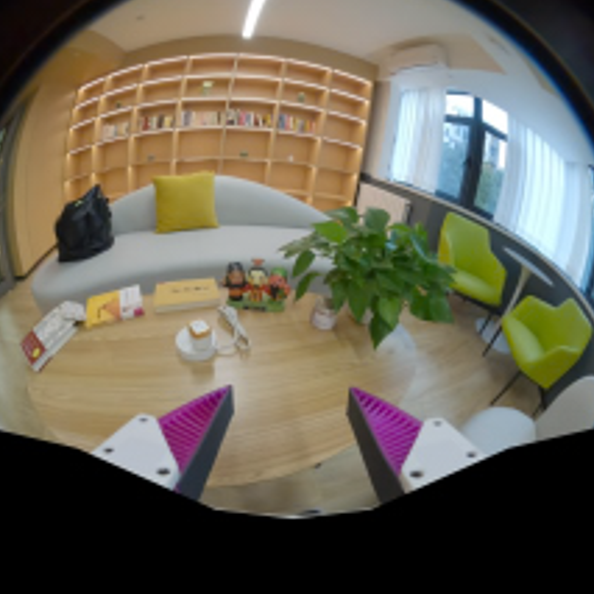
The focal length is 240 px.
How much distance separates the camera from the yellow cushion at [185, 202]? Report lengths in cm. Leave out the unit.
127.1

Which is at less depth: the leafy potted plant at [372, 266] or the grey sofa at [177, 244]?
leafy potted plant

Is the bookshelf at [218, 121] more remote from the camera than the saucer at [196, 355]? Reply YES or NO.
YES

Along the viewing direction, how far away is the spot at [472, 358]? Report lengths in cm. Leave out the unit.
134.6

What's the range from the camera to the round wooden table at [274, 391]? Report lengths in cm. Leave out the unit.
48.0

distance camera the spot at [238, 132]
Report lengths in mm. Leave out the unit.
2299

